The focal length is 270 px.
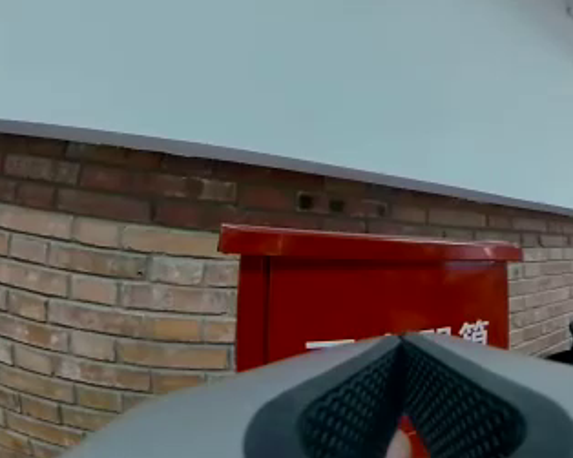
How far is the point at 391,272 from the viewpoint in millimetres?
260

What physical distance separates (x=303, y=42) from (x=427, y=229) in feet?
1.830

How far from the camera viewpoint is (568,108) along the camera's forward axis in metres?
0.655

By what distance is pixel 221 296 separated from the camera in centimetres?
61.4

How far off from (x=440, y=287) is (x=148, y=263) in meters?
0.563

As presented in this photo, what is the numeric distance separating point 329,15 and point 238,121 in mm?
345

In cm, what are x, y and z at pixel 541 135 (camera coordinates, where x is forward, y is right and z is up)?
(61.5, 82.5, 31.1)

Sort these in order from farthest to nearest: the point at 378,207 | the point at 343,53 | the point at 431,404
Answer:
the point at 378,207 > the point at 343,53 > the point at 431,404

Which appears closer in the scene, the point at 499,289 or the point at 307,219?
the point at 499,289

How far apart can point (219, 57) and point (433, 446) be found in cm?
62.6

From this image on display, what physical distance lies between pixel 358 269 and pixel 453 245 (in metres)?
0.112

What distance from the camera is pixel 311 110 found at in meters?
0.526

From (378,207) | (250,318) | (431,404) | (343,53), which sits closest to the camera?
(431,404)

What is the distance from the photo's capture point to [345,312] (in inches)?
10.00

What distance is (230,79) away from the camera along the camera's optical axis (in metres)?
0.512

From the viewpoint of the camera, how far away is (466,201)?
2.264 ft

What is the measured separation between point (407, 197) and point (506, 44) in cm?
71.8

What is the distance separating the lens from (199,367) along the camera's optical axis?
59.9 centimetres

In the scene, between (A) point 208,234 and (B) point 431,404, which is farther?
(A) point 208,234

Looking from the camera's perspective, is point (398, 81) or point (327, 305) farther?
point (398, 81)

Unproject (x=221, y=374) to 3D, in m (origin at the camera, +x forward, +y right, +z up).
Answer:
(0.602, -0.153, -0.309)

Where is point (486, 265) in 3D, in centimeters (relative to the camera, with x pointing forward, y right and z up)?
(27.3, 23.4, -5.2)

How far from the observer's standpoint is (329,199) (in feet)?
2.131
